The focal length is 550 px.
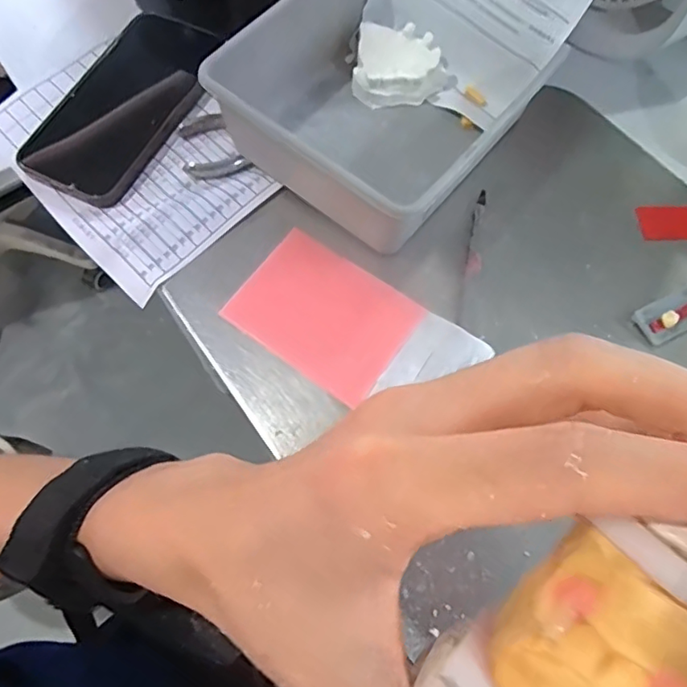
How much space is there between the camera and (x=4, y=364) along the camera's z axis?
4.129 ft

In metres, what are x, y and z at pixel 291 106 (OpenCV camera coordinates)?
(-0.036, -0.164, 0.384)

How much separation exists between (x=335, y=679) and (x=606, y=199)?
1.121ft

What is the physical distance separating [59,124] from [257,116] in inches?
6.48

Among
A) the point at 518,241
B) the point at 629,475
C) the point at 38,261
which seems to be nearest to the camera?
the point at 629,475

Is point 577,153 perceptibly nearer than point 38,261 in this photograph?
Yes

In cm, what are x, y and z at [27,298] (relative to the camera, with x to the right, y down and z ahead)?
(-72.8, -10.5, 127.7)

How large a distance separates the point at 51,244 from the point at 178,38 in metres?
1.00

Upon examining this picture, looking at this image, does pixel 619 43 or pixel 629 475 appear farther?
pixel 619 43

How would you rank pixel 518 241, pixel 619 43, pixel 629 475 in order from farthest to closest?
pixel 619 43 > pixel 518 241 > pixel 629 475

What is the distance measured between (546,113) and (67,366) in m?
1.23

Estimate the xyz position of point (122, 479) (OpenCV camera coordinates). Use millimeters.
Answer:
(-79, 49, 197)

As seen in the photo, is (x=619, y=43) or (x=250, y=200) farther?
(x=619, y=43)

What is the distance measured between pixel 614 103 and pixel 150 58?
350 mm

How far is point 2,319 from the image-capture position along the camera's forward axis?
1257 millimetres

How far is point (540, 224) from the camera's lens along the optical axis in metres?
0.36

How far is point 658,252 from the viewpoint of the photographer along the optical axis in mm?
349

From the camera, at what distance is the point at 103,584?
0.19 meters

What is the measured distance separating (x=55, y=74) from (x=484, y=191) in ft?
1.09

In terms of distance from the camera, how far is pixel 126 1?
1.488 ft

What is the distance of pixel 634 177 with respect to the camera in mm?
376

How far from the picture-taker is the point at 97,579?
18.7 cm

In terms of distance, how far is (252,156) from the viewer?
35.3cm
